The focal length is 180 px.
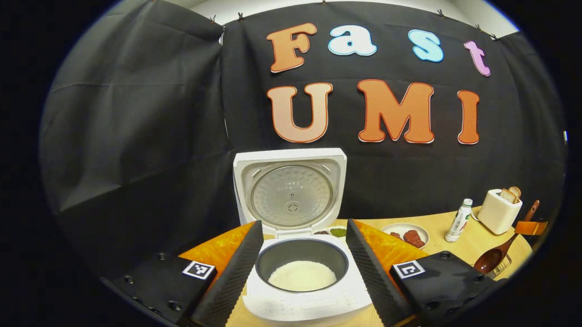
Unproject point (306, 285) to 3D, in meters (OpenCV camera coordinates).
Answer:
(0.032, 0.346, 0.338)

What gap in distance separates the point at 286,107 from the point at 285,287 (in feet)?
2.702

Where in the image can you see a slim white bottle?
(458,220)

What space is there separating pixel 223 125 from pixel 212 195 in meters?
0.454

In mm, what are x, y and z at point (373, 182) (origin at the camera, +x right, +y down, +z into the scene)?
(367, 99, 730)

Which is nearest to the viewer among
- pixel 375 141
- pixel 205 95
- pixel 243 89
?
pixel 375 141

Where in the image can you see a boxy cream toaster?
[499,210]

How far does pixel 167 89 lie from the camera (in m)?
0.541

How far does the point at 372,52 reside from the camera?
0.581 meters

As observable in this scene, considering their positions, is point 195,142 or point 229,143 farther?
point 229,143

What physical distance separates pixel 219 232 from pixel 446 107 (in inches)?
52.29

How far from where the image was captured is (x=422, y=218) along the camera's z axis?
60.0cm

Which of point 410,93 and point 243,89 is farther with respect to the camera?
point 243,89

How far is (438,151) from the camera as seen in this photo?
0.554 metres

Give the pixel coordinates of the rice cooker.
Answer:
(305, 288)

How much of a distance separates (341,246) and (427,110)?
0.677 meters

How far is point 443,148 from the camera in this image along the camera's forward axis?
540 mm

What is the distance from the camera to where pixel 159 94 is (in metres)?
0.502

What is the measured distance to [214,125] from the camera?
882 mm

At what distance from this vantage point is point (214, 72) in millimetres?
834
